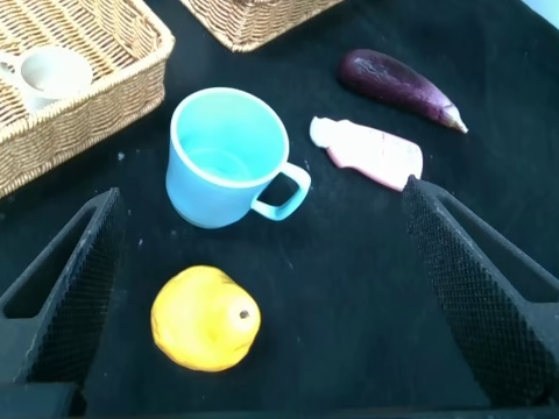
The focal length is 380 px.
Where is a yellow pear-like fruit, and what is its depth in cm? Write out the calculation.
Position in the image: (205, 309)
Endpoints: (163, 286), (243, 355)
Size in the image = √((243 - 163)² + (355 - 286)²) = 106 px
Real size ≈ 6.9 cm
Distance = focal length · real size / size in the image = 380 · 6.9 / 106 = 24.7 cm
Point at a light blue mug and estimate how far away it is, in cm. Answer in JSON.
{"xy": [228, 133], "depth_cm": 30.1}
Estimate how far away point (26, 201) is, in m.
0.292
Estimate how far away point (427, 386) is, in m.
0.308
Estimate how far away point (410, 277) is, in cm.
34.9
